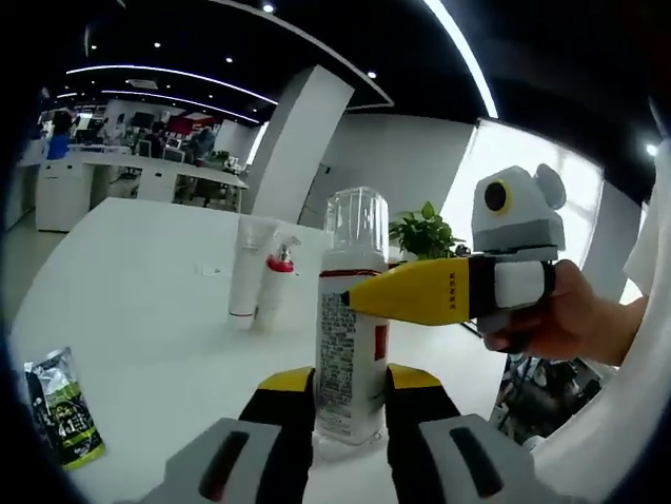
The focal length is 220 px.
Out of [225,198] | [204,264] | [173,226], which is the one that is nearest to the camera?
[204,264]

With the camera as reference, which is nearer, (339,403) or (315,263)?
(339,403)

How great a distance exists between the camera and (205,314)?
31.9 centimetres

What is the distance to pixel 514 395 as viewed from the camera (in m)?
0.99

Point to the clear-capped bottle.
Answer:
[352,326]

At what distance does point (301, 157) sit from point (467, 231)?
2.12 m

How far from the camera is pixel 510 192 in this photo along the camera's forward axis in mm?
119

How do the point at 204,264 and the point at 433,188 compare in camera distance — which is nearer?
the point at 204,264

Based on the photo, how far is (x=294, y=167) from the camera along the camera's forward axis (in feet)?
8.56

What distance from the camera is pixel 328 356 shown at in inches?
3.77

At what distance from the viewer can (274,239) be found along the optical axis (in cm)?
31.5

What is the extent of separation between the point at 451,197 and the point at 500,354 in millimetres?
2062

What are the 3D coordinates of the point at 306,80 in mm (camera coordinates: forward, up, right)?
(2127, 2112, -388)

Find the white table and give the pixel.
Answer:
(146, 315)

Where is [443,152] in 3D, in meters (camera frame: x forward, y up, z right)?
(2.276, 1.229, 1.288)

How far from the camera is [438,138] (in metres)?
2.32

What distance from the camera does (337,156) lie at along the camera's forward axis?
11.268 ft

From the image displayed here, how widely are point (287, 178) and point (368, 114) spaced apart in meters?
1.81

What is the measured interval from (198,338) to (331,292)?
0.916 ft
